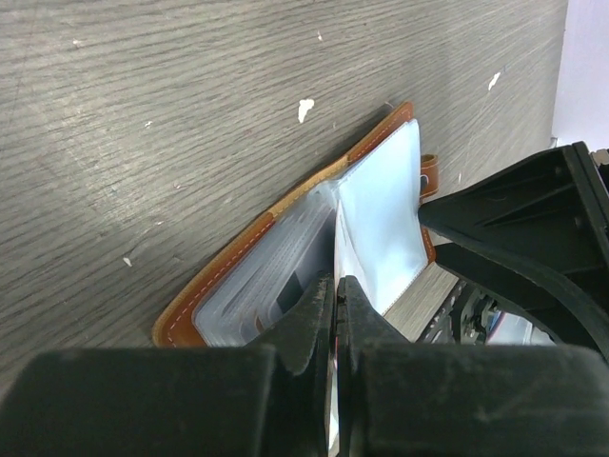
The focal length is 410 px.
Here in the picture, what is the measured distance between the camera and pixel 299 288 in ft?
0.48

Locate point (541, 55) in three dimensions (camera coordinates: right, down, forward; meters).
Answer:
(0.259, -0.189, 0.425)

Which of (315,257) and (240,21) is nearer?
(240,21)

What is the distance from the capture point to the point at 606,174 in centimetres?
17.1

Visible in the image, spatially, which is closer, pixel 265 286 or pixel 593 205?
pixel 265 286

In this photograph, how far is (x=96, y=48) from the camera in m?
0.10

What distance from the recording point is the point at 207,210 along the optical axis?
0.430 ft

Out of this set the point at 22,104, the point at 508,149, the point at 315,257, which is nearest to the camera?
the point at 22,104

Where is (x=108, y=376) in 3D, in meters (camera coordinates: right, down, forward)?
(-0.015, 0.012, 0.033)

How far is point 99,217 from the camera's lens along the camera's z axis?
10.7 cm

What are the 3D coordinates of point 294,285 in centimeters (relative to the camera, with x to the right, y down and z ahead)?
(-0.3, 2.0, 14.5)

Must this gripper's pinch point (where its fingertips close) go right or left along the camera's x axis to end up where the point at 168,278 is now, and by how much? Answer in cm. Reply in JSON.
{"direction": "left", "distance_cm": 5.0}

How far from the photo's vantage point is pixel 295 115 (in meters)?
0.15

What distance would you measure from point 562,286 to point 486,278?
0.235ft

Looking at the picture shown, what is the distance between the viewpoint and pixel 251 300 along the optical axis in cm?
13.5

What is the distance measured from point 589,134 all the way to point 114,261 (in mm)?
657

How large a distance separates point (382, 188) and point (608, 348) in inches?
4.38

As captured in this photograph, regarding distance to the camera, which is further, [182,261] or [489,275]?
[489,275]

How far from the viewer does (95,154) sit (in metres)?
0.10

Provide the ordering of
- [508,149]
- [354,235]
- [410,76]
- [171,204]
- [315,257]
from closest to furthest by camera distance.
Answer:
1. [171,204]
2. [315,257]
3. [354,235]
4. [410,76]
5. [508,149]

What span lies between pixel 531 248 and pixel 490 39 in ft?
0.63

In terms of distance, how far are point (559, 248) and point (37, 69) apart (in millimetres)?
188

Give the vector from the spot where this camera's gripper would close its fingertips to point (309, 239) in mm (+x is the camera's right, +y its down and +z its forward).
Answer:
(-8, -15, 5)

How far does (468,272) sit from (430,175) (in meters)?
0.06

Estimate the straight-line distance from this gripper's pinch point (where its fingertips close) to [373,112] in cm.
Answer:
8.8

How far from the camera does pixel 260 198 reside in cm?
14.7

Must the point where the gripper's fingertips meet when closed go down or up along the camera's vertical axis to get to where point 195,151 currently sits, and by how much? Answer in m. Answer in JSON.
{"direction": "up", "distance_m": 0.041}
